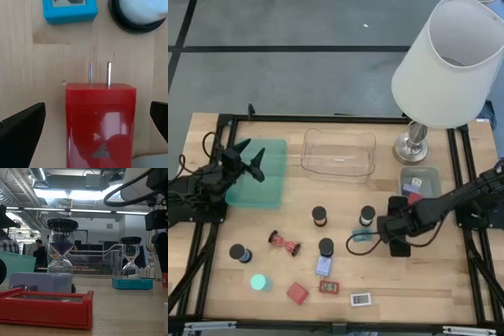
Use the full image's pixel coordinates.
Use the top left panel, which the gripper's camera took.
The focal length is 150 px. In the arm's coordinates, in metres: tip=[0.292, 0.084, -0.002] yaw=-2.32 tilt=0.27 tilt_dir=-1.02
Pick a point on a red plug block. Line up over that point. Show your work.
Red plug block: at (100, 123)
Where the gripper would land: (100, 108)
Offset right in the picture ≈ -0.002 m
Offset up in the picture ≈ -0.006 m
Picture right, in the arm's axes = (cos(yaw), sin(yaw)) = (cos(-2.32), sin(-2.32)) = (-0.681, -0.732)
Picture up, in the arm's axes = (-sin(yaw), cos(yaw)) = (0.732, -0.681)
Move = offset right × picture right + offset up × picture up = -0.002 × (-0.681, -0.732) + (-0.006) × (0.732, -0.681) = (-0.003, 0.006) m
New position = tip + move = (0.292, 0.084) + (-0.003, 0.006) = (0.289, 0.090) m
Distance to move = √((-0.003)² + 0.006²) = 0.007 m
Lined up to begin with (within 0.02 m)? 0.007 < 0.02, so yes
